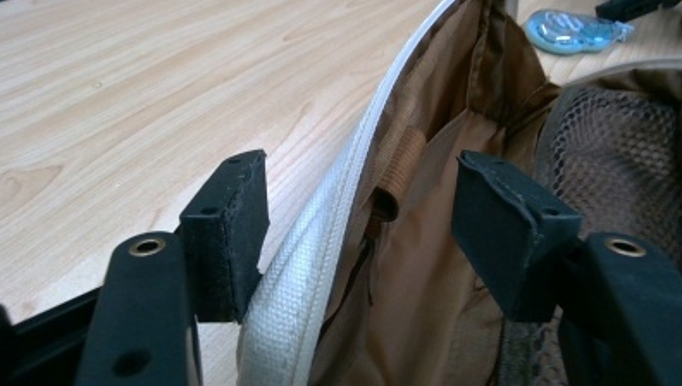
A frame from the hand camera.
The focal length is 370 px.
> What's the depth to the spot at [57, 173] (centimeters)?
19.2 centimeters
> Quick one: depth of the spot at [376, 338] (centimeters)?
16.0 centimeters
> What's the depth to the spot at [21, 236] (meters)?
0.170 meters
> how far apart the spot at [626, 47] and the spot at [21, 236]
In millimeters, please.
465 millimeters
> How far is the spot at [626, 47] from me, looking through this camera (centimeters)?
33.7 centimeters
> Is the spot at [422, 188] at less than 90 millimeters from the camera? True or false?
False
